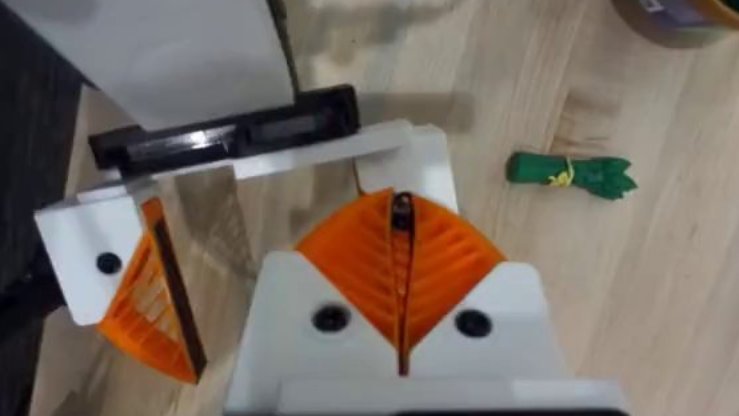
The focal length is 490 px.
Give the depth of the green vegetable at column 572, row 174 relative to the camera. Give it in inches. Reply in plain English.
From where the picture was taken, the green vegetable at column 572, row 174 is about 14.8 in away.
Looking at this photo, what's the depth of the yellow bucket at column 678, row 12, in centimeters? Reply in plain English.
The camera sees the yellow bucket at column 678, row 12 at a depth of 32.0 cm.
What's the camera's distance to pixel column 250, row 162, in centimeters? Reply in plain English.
The estimated depth of pixel column 250, row 162 from the camera is 19.6 cm.
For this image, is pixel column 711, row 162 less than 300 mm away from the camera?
Nope.
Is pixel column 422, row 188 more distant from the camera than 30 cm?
Nope.
